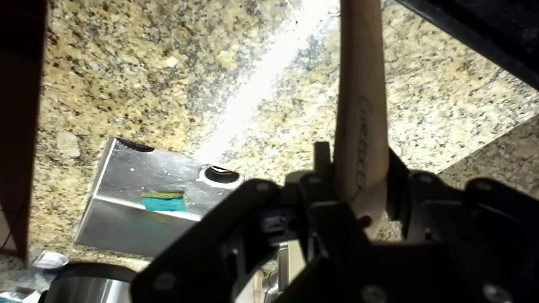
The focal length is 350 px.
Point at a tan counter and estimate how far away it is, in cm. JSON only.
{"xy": [173, 74], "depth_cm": 43.3}
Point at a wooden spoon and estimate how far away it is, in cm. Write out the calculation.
Location: (362, 65)
Edge pixels: (338, 99), (386, 99)
Span in pixels = 386 - 338 = 48 px
Actual span ≈ 1.9 cm
Depth = focal length · actual span / span in pixels = 350 · 1.9 / 48 = 13.9 cm
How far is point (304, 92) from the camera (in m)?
0.461
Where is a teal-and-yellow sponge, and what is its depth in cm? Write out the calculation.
Location: (165, 202)
Edge pixels: (142, 202), (186, 202)
Span in pixels = 186 - 142 = 44 px
Actual span ≈ 12.0 cm
Depth = focal length · actual span / span in pixels = 350 · 12.0 / 44 = 95.5 cm
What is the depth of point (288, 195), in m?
0.125
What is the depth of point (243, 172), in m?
0.605
